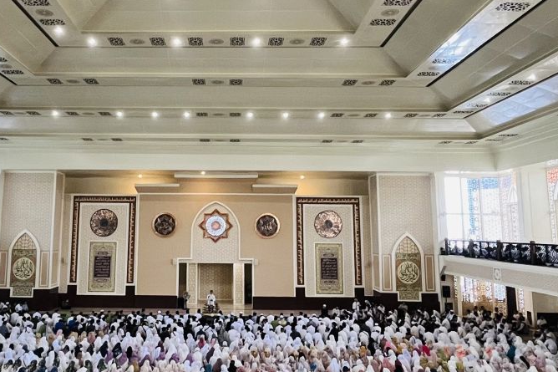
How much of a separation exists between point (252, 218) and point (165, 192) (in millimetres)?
3098

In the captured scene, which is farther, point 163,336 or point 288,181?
point 288,181

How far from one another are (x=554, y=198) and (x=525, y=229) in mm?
1149

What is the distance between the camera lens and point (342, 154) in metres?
16.8

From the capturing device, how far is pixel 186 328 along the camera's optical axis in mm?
12926

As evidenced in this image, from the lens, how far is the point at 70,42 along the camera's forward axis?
9.59 m

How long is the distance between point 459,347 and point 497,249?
3.70 m

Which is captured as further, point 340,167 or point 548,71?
point 340,167

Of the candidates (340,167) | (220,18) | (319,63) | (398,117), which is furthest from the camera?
(340,167)

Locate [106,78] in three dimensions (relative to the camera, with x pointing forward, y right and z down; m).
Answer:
(10.73, -3.58, -2.23)

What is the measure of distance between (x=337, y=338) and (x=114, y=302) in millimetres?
8431

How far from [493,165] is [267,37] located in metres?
10.4

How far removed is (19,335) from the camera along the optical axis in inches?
464

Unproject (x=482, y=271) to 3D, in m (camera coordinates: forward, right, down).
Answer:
(15.31, 5.26, 2.17)

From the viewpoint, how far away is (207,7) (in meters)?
8.83

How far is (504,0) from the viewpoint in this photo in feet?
24.8

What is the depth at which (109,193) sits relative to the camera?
18172mm

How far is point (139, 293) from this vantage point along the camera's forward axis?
18.1 meters

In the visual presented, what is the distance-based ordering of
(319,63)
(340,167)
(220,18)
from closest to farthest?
(220,18), (319,63), (340,167)

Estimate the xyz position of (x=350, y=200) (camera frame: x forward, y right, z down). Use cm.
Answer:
(1914, 238, 44)

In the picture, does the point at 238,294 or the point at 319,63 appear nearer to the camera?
the point at 319,63

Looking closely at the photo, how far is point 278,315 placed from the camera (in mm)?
17273

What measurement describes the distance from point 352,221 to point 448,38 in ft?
35.1
